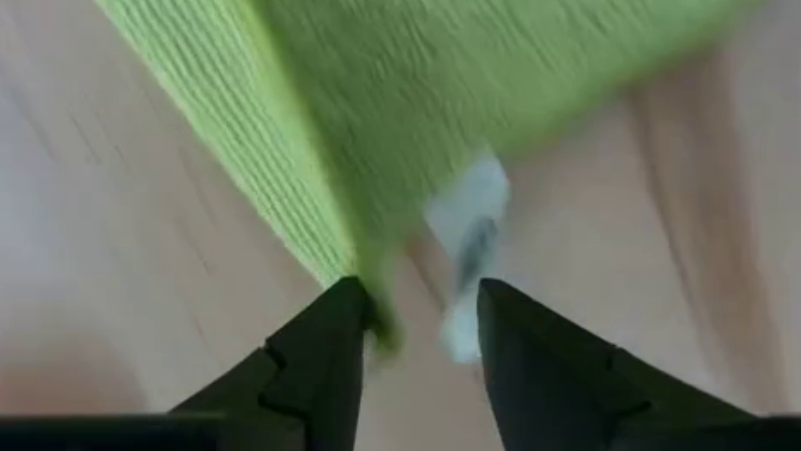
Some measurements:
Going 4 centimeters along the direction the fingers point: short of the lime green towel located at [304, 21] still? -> No
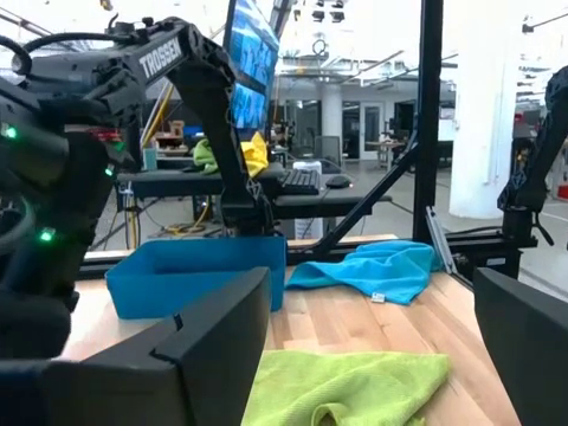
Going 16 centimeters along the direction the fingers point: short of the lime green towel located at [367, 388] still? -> Yes
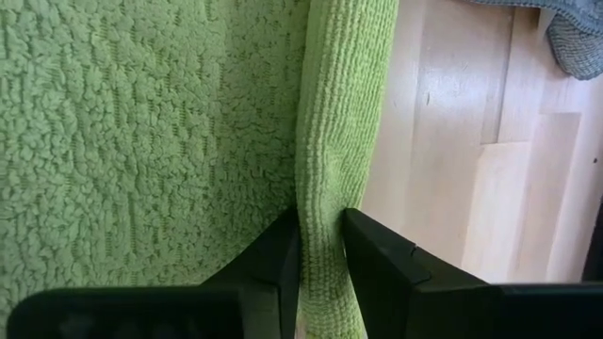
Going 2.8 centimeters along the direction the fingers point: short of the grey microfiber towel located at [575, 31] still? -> Yes
